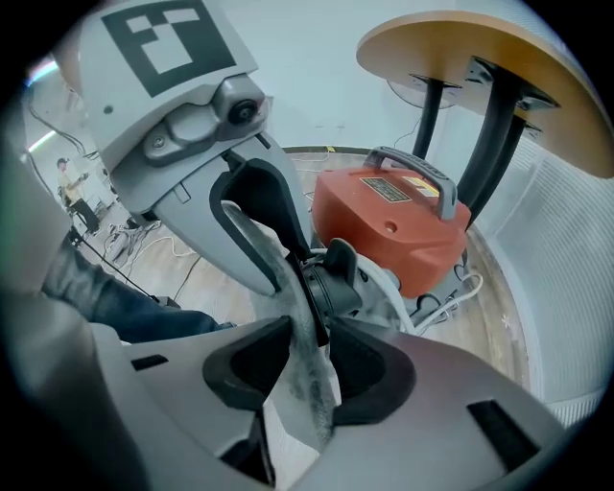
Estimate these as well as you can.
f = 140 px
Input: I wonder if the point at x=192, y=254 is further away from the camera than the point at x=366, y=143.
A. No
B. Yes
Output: A
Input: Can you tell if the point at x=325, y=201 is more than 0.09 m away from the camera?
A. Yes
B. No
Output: A
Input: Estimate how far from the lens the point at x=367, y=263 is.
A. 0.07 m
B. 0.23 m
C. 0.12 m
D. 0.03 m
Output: C
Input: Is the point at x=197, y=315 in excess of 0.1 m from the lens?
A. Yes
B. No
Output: A
